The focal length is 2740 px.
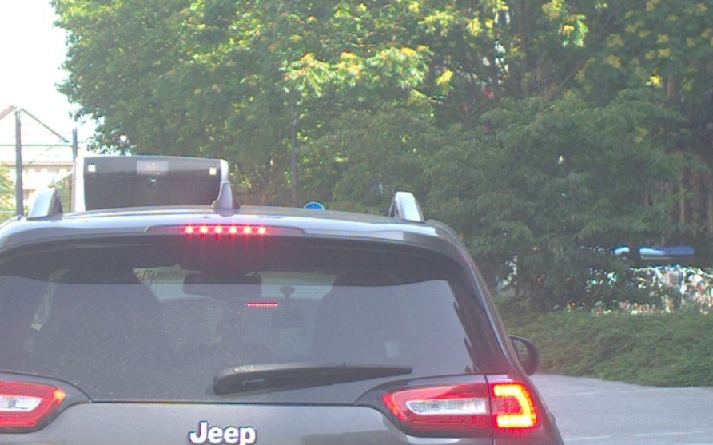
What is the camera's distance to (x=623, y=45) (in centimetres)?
6534

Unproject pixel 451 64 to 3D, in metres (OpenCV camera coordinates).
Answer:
(2.21, -3.68, 64.30)

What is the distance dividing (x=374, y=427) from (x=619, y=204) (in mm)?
30611

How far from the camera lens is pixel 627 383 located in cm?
2832

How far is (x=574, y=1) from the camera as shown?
2474 inches

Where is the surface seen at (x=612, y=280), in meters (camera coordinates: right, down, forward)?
(3.25, 0.73, 35.04)

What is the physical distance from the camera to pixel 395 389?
20.9 ft

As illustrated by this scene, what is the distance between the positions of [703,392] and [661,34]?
38.2 metres

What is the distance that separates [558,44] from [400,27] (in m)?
4.28

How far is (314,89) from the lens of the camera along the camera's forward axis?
62.4m

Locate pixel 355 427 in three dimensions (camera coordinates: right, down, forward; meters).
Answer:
(0.00, 0.47, 6.33)

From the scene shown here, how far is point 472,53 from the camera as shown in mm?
63274

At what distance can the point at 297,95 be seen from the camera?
66773 millimetres

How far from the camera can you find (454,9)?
6522 centimetres

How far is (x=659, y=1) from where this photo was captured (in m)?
64.8

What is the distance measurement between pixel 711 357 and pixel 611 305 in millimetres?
7292
